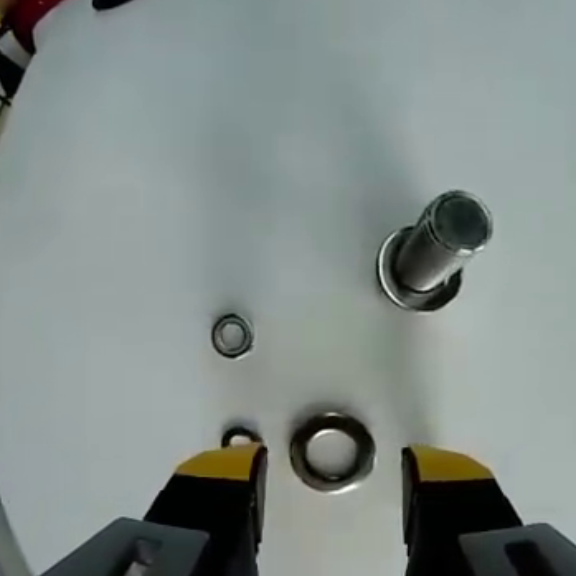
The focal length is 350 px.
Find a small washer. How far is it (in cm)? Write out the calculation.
Location: (231, 337)
Edge pixels: (232, 314), (232, 358)
Size in the image = 358 - 314 = 44 px
Physical size ~ 2.0 cm
Depth = focal length * physical size / size in the image = 350 * 2.0 / 44 = 15.9 cm
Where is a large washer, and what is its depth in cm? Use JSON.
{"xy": [329, 449], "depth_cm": 14.0}
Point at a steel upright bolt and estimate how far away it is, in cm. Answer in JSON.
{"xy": [434, 246], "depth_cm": 9.0}
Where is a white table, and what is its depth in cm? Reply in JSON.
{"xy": [137, 146], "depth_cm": 17.2}
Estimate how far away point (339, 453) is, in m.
0.139
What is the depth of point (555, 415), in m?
0.134
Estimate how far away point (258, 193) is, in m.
0.161
